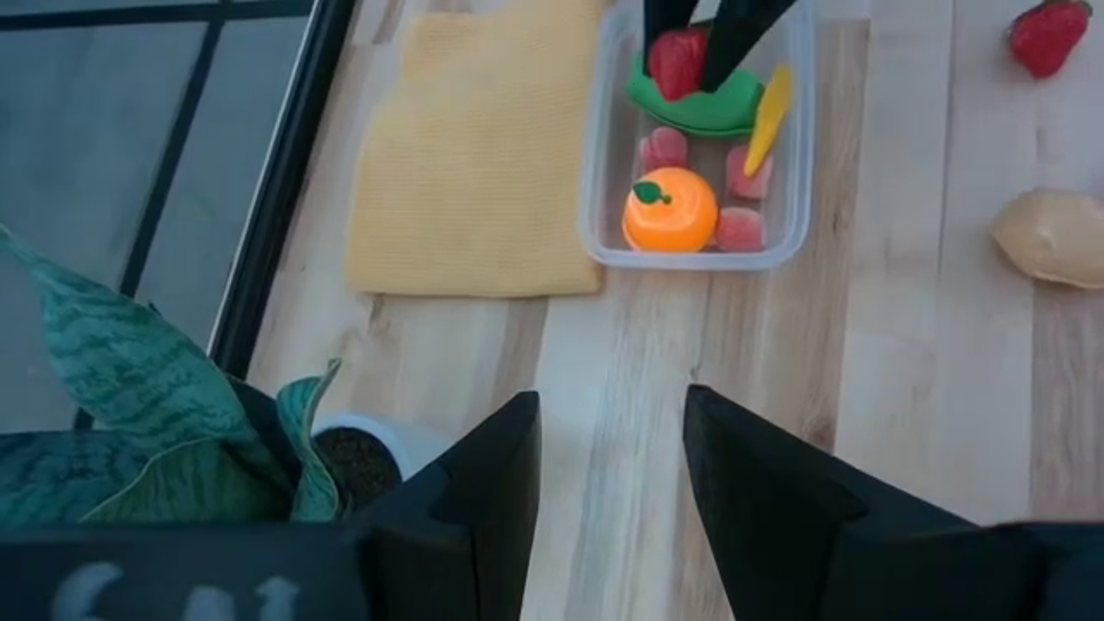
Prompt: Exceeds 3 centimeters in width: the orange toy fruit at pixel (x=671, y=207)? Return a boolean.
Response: True

